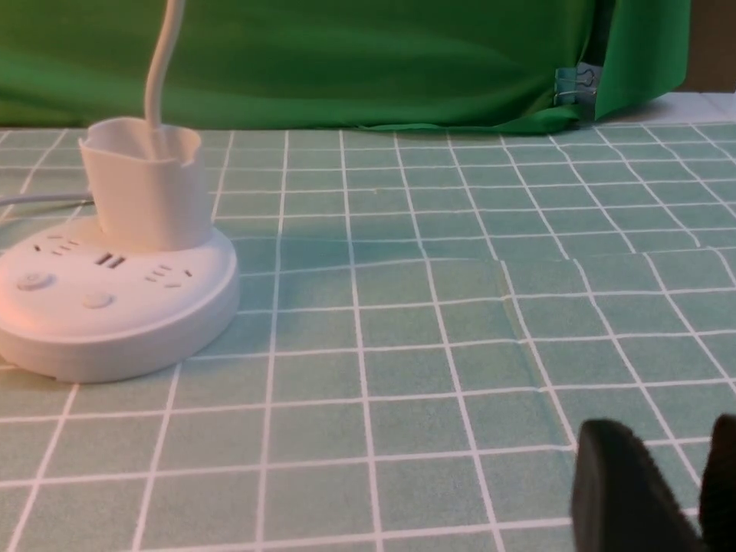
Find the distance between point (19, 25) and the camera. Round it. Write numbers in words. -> Fifty-eight centimetres
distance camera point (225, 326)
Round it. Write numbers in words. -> Thirty-nine centimetres
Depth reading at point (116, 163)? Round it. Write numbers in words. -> Thirty-eight centimetres
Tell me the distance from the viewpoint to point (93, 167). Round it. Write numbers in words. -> Thirty-nine centimetres
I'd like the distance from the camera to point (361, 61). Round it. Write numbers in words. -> Fifty-nine centimetres
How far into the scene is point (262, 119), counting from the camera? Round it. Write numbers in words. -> Sixty-one centimetres
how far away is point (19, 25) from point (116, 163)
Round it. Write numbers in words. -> Twenty-eight centimetres
